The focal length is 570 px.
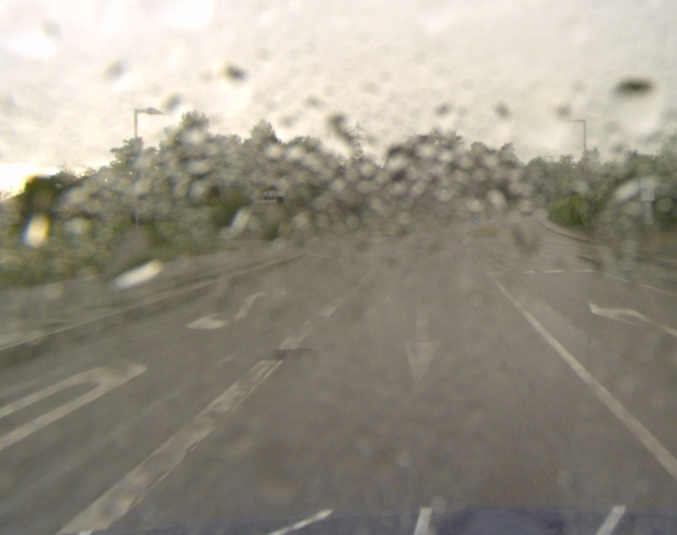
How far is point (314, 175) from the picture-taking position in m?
60.7

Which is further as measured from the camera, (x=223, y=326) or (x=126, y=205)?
(x=126, y=205)

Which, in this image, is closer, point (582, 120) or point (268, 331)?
point (268, 331)

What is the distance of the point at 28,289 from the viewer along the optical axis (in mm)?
12838

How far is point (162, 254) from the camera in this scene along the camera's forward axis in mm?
19619

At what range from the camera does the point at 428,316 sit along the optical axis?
9.32 meters

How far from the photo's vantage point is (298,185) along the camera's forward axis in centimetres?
4935

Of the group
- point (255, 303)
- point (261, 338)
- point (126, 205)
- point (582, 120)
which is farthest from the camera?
point (582, 120)

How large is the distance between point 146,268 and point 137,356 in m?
10.2

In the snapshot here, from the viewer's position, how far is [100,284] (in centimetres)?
1374

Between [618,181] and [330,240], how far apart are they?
1758 centimetres

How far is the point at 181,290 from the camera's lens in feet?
41.0

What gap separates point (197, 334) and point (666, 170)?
27467mm

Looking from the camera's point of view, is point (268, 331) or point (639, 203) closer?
point (268, 331)

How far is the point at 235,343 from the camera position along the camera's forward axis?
8151 millimetres

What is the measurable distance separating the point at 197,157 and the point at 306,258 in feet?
116

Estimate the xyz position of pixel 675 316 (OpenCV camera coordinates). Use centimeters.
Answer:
(522, 76, 814)

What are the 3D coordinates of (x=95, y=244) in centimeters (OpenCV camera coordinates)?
(-722, -78, 1898)

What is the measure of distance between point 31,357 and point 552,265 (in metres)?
14.1

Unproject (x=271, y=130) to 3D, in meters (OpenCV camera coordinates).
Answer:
(-5.43, -12.13, 50.78)

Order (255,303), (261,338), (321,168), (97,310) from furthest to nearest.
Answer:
(321,168) → (255,303) → (97,310) → (261,338)

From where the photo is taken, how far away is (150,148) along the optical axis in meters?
63.3

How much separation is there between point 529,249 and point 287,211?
23.5m
